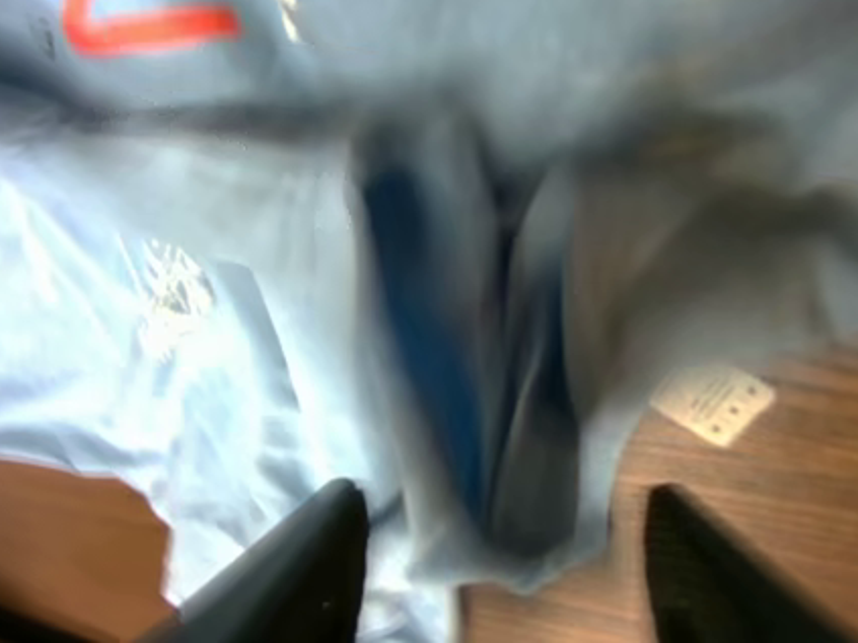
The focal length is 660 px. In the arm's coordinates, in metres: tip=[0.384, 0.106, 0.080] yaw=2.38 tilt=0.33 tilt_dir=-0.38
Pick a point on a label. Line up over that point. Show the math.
Label: pixel (715, 398)
Spot straight below the gripper: (602, 260)
Error right in the picture ≈ 0.033 m
Error up in the picture ≈ -0.042 m
Picture right, in the arm's axes = (cos(yaw), sin(yaw)) = (cos(2.38), sin(2.38)) = (-0.724, 0.690)
Picture up, in the arm's axes = (-sin(yaw), cos(yaw)) = (-0.690, -0.724)
Move = error right · picture right + error up · picture up = 0.033 · (-0.724, 0.690) + (-0.042) · (-0.690, -0.724) = (0.005, 0.053) m
New position = tip + move = (0.384, 0.106) + (0.005, 0.053) = (0.389, 0.159) m
Length of the move = √(0.005² + 0.053²) = 0.053 m
Lined up already (within 0.02 m)? 0.053 ≥ 0.02, so no
